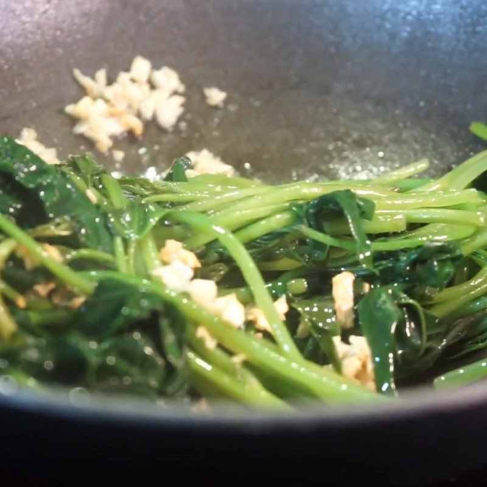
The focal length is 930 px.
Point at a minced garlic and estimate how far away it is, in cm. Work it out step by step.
Location: (126, 102)
Edges: (67, 113), (184, 85)
Size in pixels = √((184 − 67)² + (113 − 85)²) = 120 px
True size ≈ 4.4 cm
Depth = focal length × true size / size in pixels = 930 × 4.4 / 120 = 34.1 cm
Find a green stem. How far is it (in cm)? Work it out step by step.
Location: (254, 346)
Edges: (83, 273), (380, 400)
Size in pixels = √((380 − 83)² + (400 − 273)²) = 323 px
True size ≈ 8.5 cm
Depth = focal length × true size / size in pixels = 930 × 8.5 / 323 = 24.5 cm
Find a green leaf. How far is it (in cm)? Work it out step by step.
Location: (381, 333)
Edges: (377, 287), (386, 393)
Size in pixels = √((386 − 377)² + (393 − 287)²) = 106 px
True size ≈ 2.9 cm
Depth = focal length × true size / size in pixels = 930 × 2.9 / 106 = 25.4 cm
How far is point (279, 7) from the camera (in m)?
0.349
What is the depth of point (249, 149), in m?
0.347
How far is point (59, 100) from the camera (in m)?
0.335
